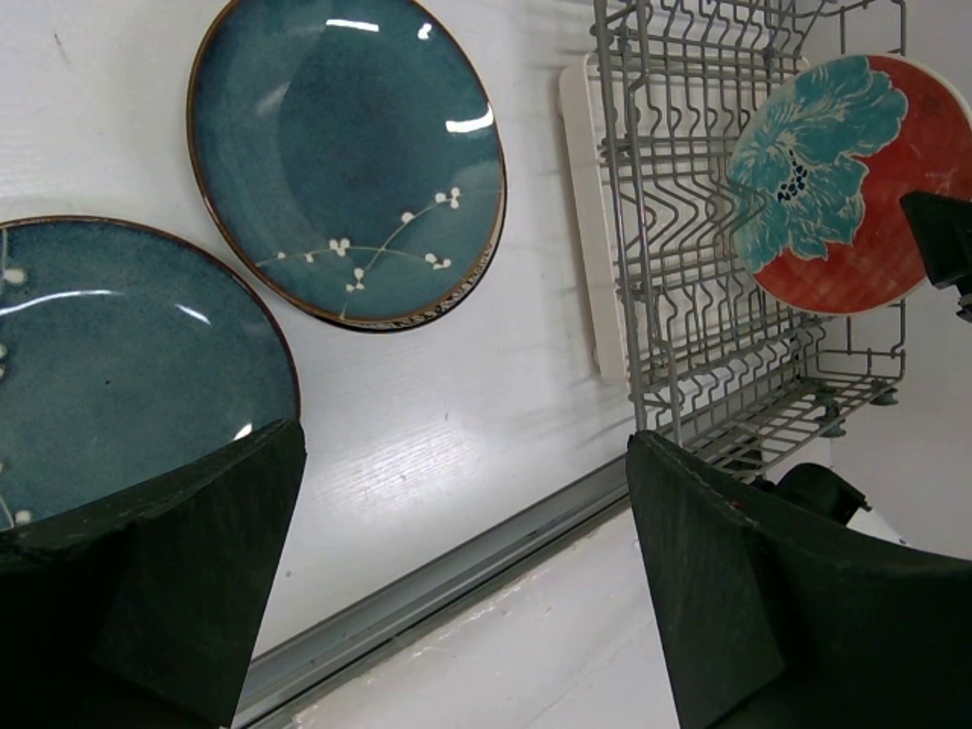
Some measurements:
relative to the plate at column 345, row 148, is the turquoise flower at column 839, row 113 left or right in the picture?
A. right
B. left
A. right
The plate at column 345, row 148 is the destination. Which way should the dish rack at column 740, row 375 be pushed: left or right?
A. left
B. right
A. left
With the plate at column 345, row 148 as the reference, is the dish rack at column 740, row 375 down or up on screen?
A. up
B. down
B. down
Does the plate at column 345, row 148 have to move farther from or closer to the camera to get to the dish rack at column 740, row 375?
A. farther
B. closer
A. farther
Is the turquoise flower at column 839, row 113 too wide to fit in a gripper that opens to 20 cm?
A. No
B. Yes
A. No
